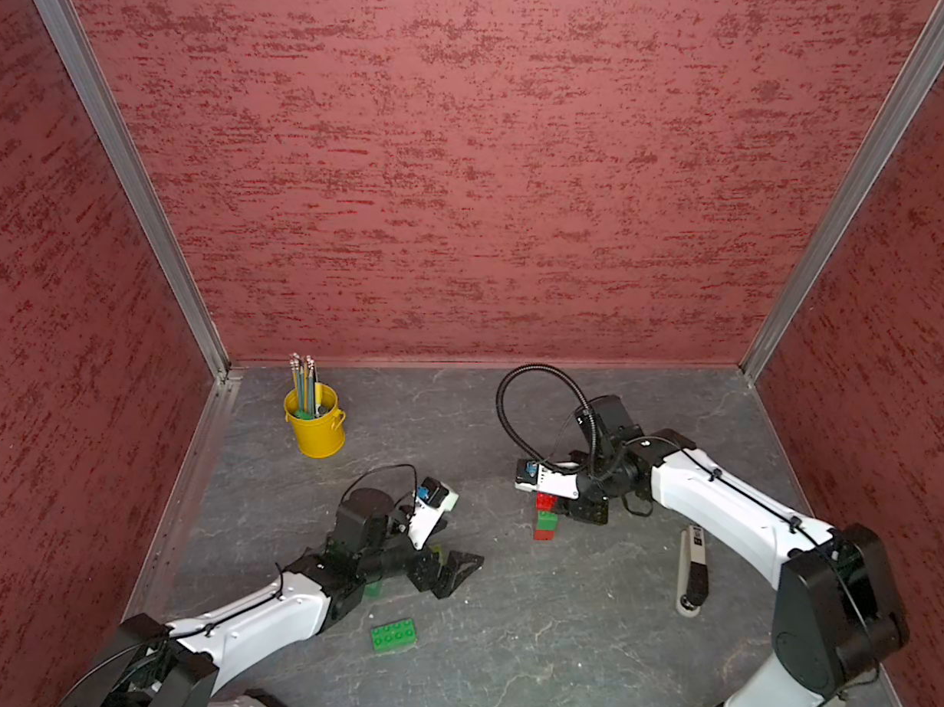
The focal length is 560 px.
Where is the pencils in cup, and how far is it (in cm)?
(305, 384), 100.7 cm
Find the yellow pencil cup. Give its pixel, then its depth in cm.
(320, 427), 100.9 cm
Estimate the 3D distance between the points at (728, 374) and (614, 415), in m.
0.646
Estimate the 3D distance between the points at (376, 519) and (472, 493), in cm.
36.9
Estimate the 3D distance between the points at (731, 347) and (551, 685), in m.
0.825
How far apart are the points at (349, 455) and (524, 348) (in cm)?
44.6
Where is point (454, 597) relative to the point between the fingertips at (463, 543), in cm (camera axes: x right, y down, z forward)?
-1.5, 10.3, 6.3
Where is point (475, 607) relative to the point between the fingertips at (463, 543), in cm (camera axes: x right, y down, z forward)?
2.0, 11.6, 5.3
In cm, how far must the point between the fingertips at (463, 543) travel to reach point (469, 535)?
13.6
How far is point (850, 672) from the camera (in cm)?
46.5
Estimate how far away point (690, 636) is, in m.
0.870
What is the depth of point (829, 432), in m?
1.017
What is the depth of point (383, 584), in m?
0.917
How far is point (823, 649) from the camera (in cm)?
46.1
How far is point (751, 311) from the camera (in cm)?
115.6
